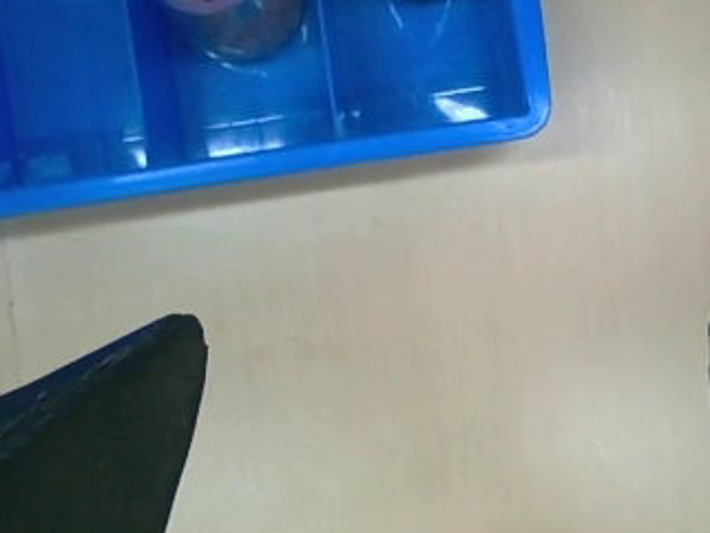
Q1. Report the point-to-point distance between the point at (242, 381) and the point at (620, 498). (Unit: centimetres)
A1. 20.2 centimetres

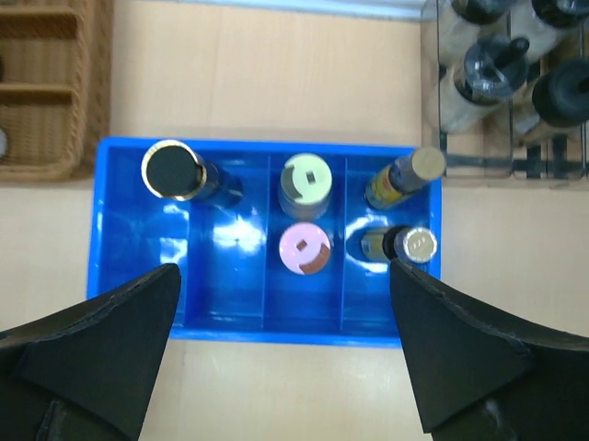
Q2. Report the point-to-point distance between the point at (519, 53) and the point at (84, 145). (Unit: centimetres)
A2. 43.7 centimetres

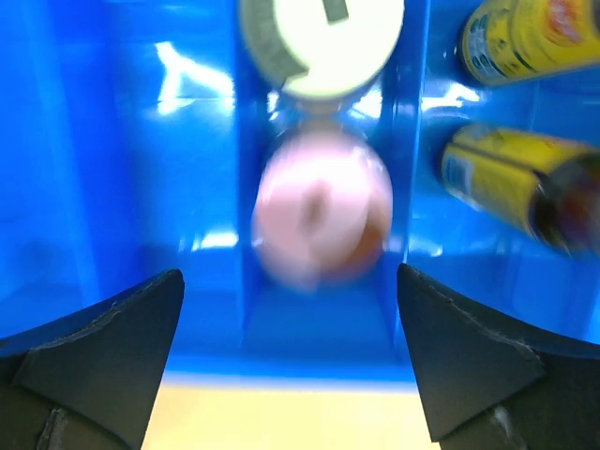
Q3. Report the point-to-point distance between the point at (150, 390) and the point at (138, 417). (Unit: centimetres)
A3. 0.9 centimetres

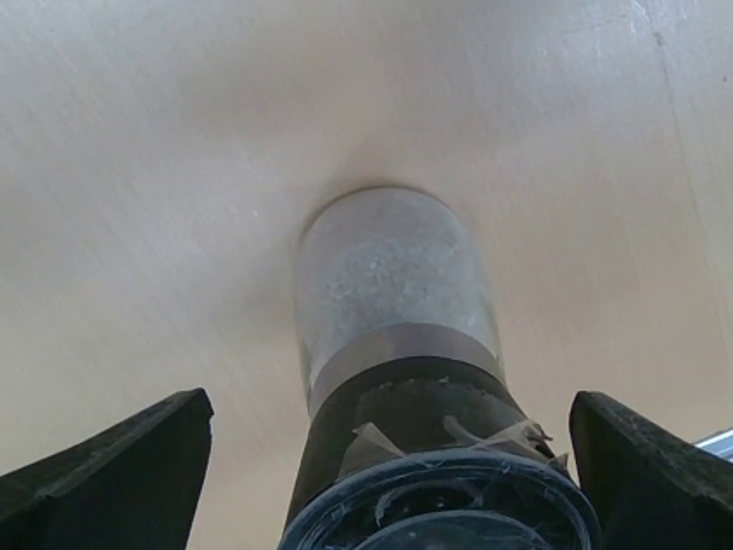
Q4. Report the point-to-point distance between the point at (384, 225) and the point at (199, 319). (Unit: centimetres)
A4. 8.4 centimetres

